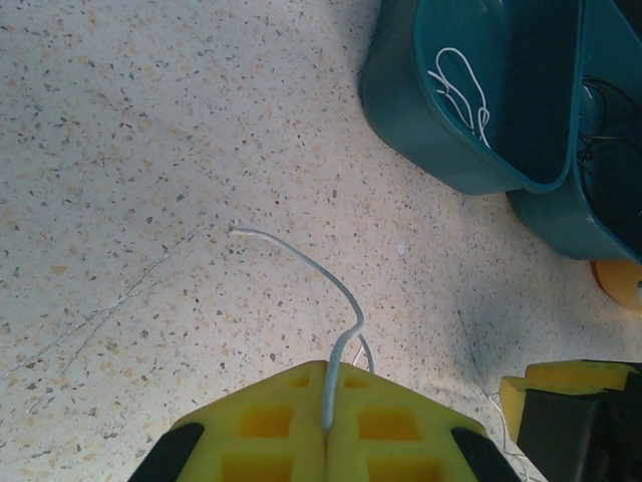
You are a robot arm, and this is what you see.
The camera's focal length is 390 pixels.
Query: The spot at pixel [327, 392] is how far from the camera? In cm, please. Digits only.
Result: 7.3
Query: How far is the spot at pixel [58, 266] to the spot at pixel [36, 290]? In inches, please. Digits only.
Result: 0.5
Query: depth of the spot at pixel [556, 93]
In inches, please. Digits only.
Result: 12.2
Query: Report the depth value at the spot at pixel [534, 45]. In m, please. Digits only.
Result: 0.347
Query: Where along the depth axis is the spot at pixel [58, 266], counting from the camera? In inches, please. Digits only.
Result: 6.5
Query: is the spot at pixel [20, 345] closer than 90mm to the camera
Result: No
